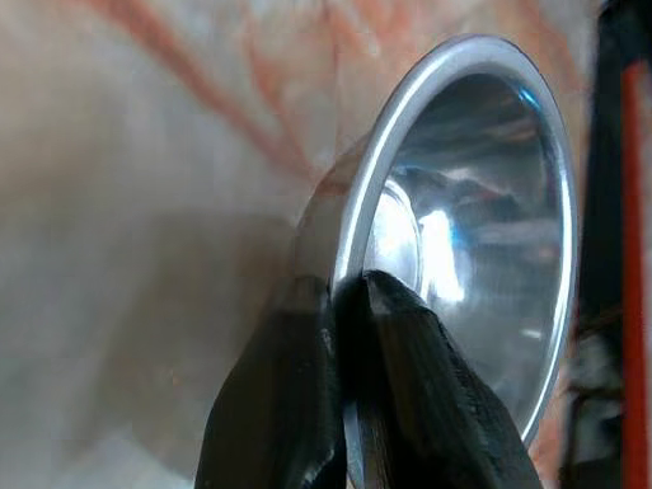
- Looking at this photo, what's the depth of pixel <455, 408>? Use mm.
- Roughly 63 millimeters from the viewpoint.
- Could you figure out which of pixel <449, 240> and pixel <203, 335> is farther away?
- The more distant is pixel <449, 240>.
- Is pixel <154, 314> farther from the camera than pixel <169, 0>? Answer yes or no.
- no
- Measure how far pixel <154, 314> and pixel <455, 408> are from each other. Use mm.
- I get 82 millimeters.
- Is pixel <127, 15> nearer than 180 millimeters to the camera or not? Answer yes or no.
- yes
- In this photo, does pixel <54, 346> lie less than 170 millimeters from the point the shot was taken from? Answer yes or no.
- yes
